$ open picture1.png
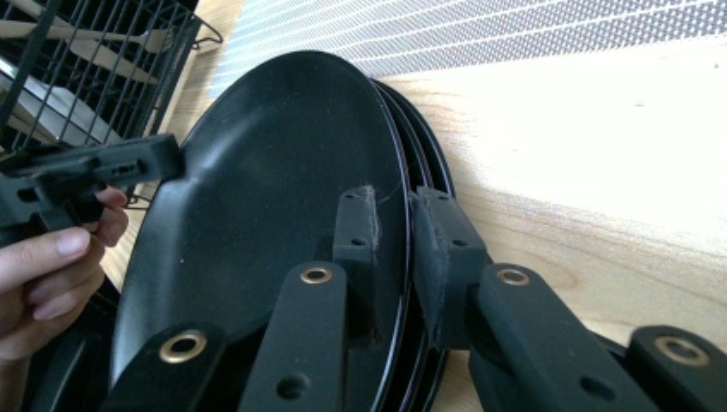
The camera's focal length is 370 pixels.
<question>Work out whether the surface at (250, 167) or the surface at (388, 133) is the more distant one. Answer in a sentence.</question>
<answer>Of the two, the surface at (250, 167) and the surface at (388, 133), the farther is the surface at (250, 167).</answer>
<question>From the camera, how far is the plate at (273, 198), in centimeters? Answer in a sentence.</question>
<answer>Judging by eye, the plate at (273, 198) is 21.1 cm from the camera.</answer>
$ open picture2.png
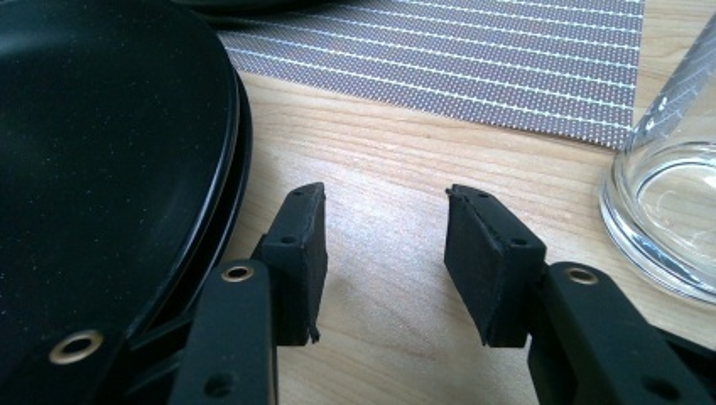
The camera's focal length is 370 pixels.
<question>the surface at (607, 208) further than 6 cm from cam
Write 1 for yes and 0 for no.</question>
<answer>1</answer>
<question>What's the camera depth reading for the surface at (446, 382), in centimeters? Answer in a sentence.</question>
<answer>The distance between the camera and the surface at (446, 382) comes out to 9.8 cm.</answer>
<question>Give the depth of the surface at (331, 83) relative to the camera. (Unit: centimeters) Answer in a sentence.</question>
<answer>The distance from the camera to the surface at (331, 83) is 16.6 cm.</answer>
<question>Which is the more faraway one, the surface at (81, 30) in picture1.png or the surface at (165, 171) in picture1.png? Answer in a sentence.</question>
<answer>Between the surface at (81, 30) in picture1.png and the surface at (165, 171) in picture1.png, the more distant from the lens is the surface at (81, 30) in picture1.png.</answer>
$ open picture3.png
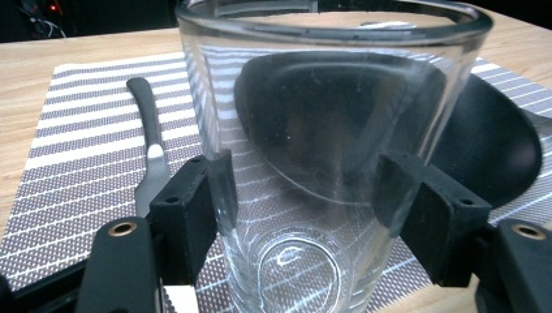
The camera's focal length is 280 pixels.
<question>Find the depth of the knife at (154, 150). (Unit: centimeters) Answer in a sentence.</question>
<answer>Relative to the camera, the knife at (154, 150) sits at a depth of 18.7 cm.</answer>
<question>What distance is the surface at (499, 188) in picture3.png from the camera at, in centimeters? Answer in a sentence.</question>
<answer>The estimated depth of the surface at (499, 188) in picture3.png from the camera is 15.0 cm.</answer>
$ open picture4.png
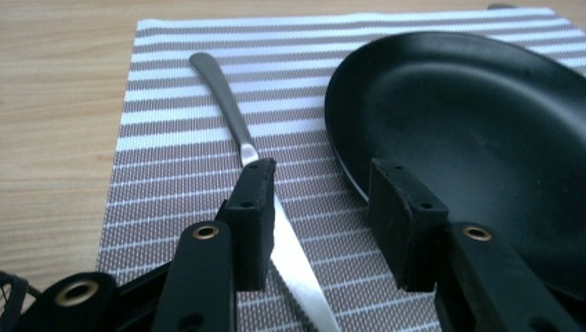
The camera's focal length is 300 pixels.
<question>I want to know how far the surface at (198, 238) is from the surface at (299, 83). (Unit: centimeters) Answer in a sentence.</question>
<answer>Measured in 3D, the distance from the surface at (198, 238) to the surface at (299, 83) is 18.5 cm.</answer>
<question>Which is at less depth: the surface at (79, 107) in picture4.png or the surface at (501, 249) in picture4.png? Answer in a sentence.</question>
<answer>Between the surface at (79, 107) in picture4.png and the surface at (501, 249) in picture4.png, the one more in the foreground is the surface at (501, 249) in picture4.png.</answer>
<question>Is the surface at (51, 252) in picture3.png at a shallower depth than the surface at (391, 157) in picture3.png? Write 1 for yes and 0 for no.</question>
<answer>0</answer>
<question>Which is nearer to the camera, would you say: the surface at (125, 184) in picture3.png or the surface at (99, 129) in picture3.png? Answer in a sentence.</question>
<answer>Comparing the surface at (125, 184) in picture3.png and the surface at (99, 129) in picture3.png, the smaller distance from the camera belongs to the surface at (125, 184) in picture3.png.</answer>
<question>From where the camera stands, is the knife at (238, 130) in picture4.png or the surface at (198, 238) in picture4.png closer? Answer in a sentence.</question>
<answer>The nearer to the camera, of the knife at (238, 130) in picture4.png and the surface at (198, 238) in picture4.png, is the surface at (198, 238) in picture4.png.</answer>
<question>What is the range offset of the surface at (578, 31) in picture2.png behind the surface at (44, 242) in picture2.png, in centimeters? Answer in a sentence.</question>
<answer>The difference in camera distance, the surface at (578, 31) in picture2.png minus the surface at (44, 242) in picture2.png, is 4.9 cm.</answer>
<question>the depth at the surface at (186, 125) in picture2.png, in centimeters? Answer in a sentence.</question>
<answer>The surface at (186, 125) in picture2.png is at a depth of 12.4 cm.</answer>
